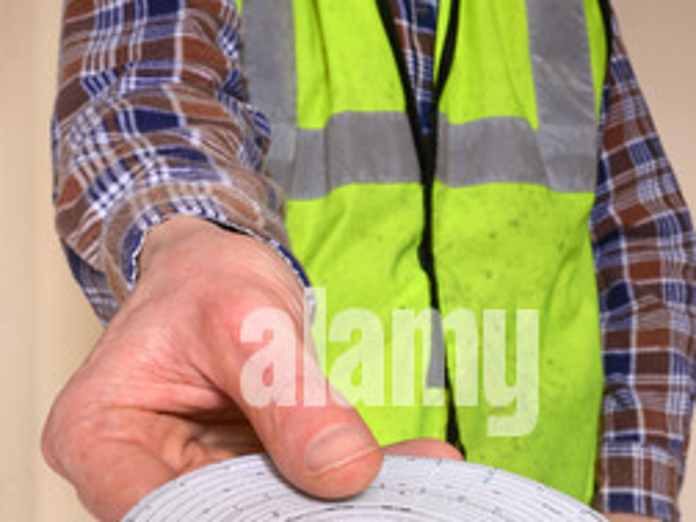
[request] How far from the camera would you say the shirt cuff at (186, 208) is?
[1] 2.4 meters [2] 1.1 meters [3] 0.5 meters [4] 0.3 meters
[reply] [2]
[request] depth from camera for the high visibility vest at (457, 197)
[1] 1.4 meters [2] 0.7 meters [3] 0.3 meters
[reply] [1]
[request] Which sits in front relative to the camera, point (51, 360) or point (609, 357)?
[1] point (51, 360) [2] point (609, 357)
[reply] [2]
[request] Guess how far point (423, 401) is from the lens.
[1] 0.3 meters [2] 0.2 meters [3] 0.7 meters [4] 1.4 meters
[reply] [4]
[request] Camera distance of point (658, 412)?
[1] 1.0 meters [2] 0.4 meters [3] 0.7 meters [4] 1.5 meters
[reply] [4]
